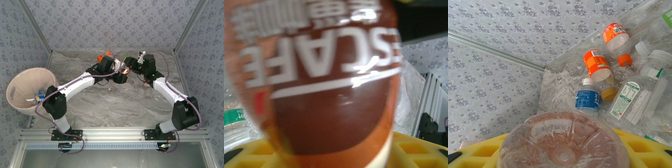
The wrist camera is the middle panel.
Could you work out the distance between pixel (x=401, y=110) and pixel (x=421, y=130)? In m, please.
0.085 meters

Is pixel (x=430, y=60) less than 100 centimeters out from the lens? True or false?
True

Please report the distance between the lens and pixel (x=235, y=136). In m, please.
0.186 meters

